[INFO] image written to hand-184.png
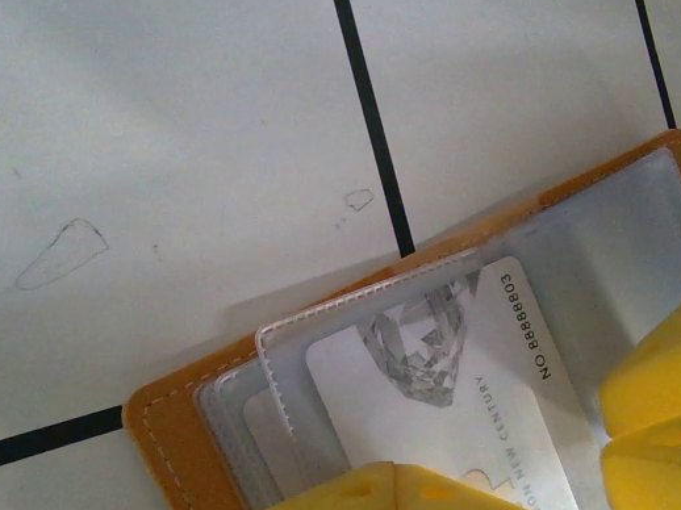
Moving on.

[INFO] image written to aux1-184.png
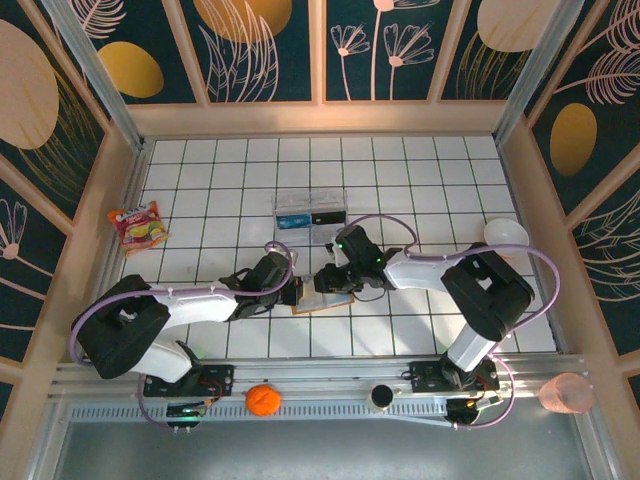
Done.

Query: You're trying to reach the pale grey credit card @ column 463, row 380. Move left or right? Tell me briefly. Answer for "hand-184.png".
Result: The pale grey credit card @ column 463, row 380? right.
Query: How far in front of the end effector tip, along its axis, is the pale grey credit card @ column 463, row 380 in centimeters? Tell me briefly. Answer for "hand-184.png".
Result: 1.9 centimeters more.
